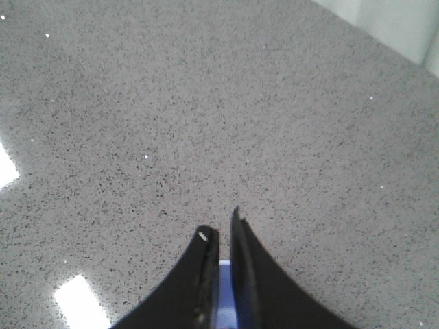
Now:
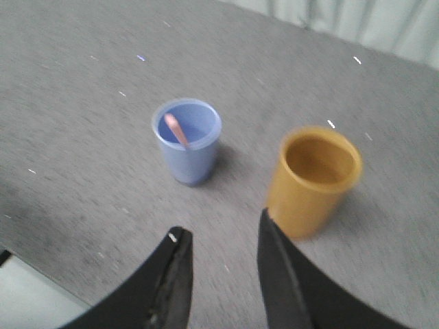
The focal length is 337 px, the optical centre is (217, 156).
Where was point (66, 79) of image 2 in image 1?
[109, 108]
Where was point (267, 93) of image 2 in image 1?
[391, 221]
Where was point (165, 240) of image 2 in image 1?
on the gripper
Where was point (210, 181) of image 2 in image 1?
out of view
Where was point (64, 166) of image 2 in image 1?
[51, 258]
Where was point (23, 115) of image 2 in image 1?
[36, 151]
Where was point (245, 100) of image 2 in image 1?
[350, 223]
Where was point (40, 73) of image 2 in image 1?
[81, 90]
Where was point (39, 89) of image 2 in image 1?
[70, 115]
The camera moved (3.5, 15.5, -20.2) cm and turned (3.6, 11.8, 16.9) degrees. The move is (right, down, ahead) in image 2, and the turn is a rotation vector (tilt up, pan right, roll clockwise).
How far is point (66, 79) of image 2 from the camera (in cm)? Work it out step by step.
Same point in image 1: (109, 108)
Lens distortion: small
Corrected for the turn = (109, 108) rotated by (-3.6, -11.8, -16.9) degrees = (20, 173)
Parallax in y = 173 − 79 = 94 px
Pixels from centre = 173 − 156 = 17 px
Depth = (focal length × move down − pixels from centre × move ahead) / parallax = (337 × 15.5 − 17 × (-20.2)) / 94 = (5223.5 − (-343.4)) / 94 = 5566.9 / 94 = 59.2 cm
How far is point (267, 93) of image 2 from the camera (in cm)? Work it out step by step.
Same point in image 1: (391, 221)
Lens distortion: small
Corrected for the turn = (391, 221) rotated by (-3.6, -11.8, -16.9) degrees = (326, 197)
Parallax in y = 197 − 93 = 104 px
Pixels from centre = 197 − 156 = 41 px
Depth = (focal length × move down − pixels from centre × move ahead) / parallax = (337 × 15.5 − 41 × (-20.2)) / 104 = (5223.5 − (-828.2)) / 104 = 6051.7 / 104 = 58.2 cm
